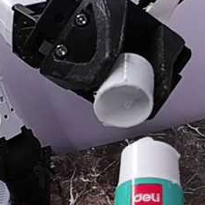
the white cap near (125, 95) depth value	4.9 in
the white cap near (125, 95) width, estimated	0.9 in
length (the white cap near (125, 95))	1.3 in
